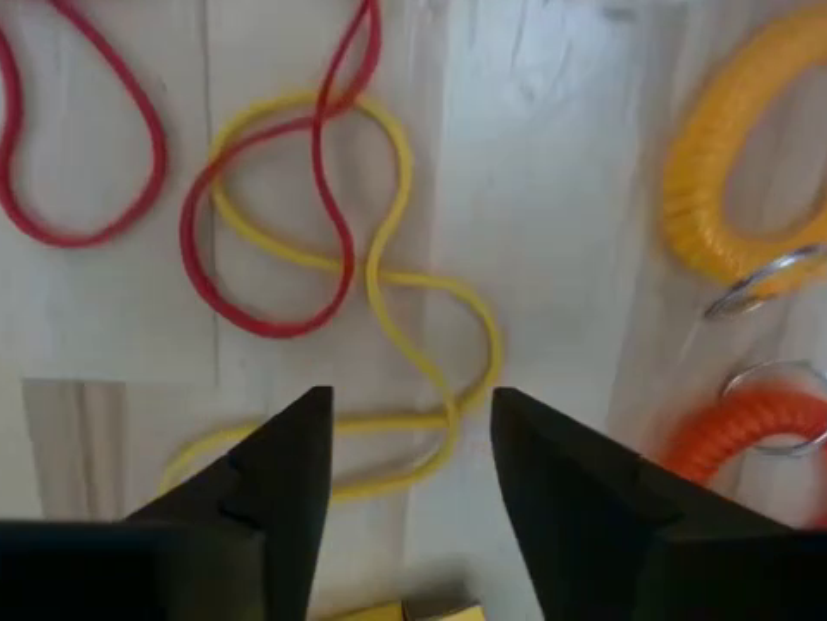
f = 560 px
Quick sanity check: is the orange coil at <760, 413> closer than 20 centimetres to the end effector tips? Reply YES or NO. YES
